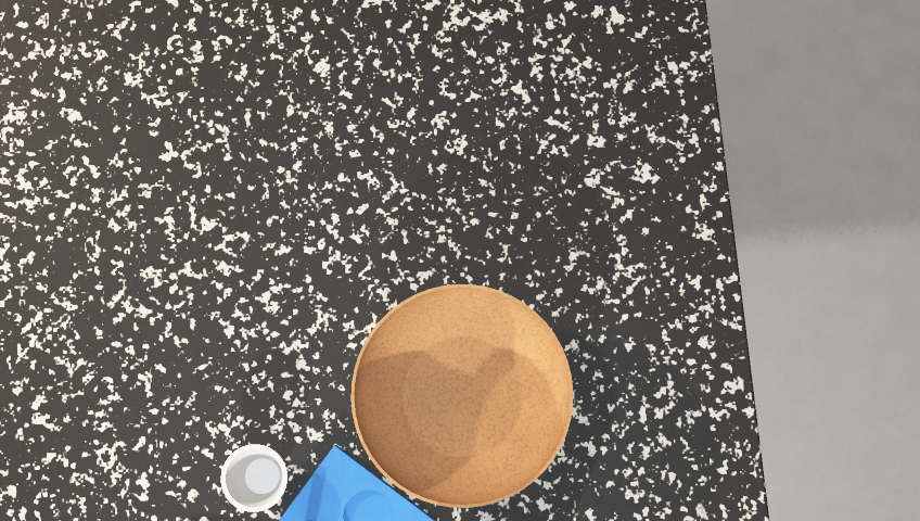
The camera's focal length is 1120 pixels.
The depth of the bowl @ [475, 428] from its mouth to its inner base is 52 millimeters.
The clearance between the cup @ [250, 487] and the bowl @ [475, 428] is 67 millimeters.
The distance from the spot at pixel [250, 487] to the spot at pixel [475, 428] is 197 millimeters.
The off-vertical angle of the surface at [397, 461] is 36°.
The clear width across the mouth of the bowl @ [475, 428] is 174 millimeters.
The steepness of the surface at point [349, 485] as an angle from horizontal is 0°.
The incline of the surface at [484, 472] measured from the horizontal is 43°.
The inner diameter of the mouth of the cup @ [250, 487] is 47 millimeters.
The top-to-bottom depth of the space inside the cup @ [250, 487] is 37 millimeters.
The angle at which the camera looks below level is 81°.
